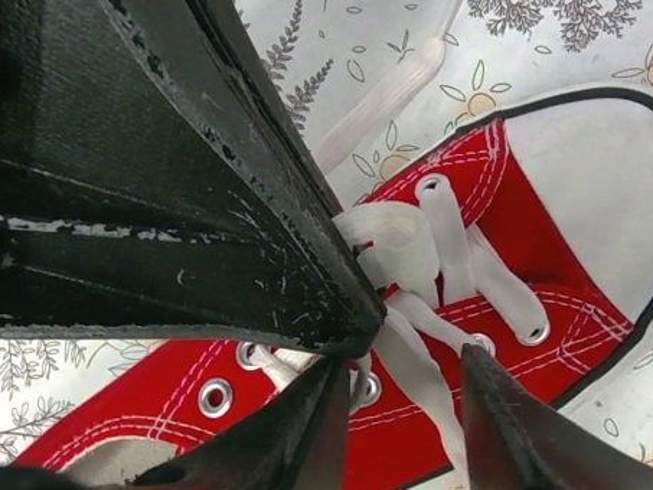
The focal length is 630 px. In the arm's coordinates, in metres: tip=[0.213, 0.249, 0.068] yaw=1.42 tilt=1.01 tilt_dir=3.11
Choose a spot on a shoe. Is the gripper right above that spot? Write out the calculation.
Shoe: pixel (500, 222)
Going straight down, the gripper lands at: (415, 360)
Offset right in the picture: about 0.023 m
Offset up in the picture: about 0.038 m
Picture right, in the arm's axes = (cos(yaw), sin(yaw)) = (cos(1.42), sin(1.42)) = (0.150, 0.989)
Picture up, in the arm's axes = (-sin(yaw), cos(yaw)) = (-0.989, 0.150)
Move = offset right * picture right + offset up * picture up = 0.023 * (0.150, 0.989) + 0.038 * (-0.989, 0.150) = (-0.034, 0.028) m
New position = tip + move = (0.213, 0.249) + (-0.034, 0.028) = (0.179, 0.277) m
Length of the move = sqrt((-0.034)^2 + 0.028^2) = 0.044 m
Lined up (within 0.02 m)? 0.044 >= 0.02, so no
